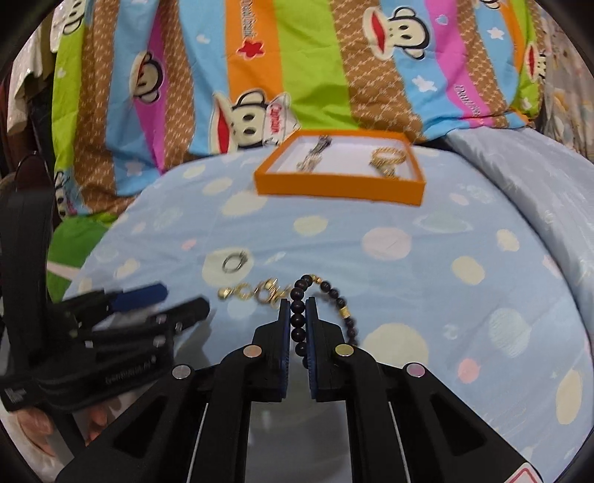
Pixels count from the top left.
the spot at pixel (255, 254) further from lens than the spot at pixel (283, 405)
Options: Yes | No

Yes

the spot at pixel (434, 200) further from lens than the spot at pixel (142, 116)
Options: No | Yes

No

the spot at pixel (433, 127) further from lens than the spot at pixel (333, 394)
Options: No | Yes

Yes

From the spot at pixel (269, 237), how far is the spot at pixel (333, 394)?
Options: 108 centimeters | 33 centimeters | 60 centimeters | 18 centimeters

18 centimeters

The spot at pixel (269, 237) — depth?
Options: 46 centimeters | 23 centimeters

23 centimeters

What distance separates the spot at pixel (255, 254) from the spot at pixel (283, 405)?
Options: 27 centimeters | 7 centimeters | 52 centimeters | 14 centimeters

14 centimeters

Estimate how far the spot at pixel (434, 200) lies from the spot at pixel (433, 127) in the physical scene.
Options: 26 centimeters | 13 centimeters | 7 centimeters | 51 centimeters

26 centimeters

